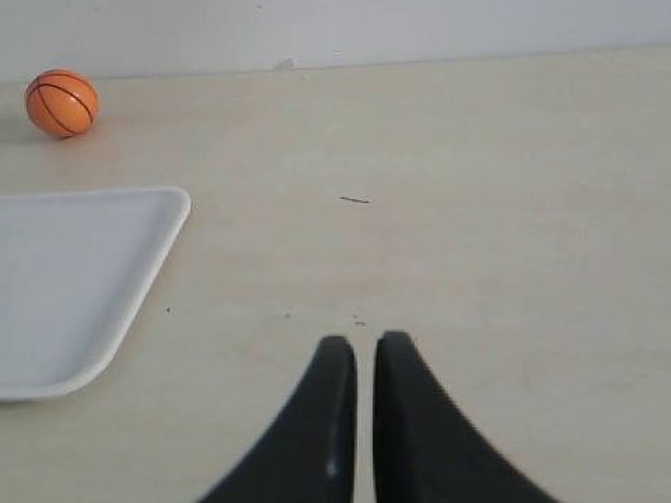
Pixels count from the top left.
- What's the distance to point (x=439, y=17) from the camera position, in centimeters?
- approximately 61.2 centimeters
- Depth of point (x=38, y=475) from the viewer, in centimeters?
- approximately 34.2 centimeters
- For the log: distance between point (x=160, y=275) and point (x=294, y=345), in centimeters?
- approximately 11.7 centimeters
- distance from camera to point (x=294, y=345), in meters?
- approximately 0.380 meters
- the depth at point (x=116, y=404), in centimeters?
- approximately 36.9 centimeters
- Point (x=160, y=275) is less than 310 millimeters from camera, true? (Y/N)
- N
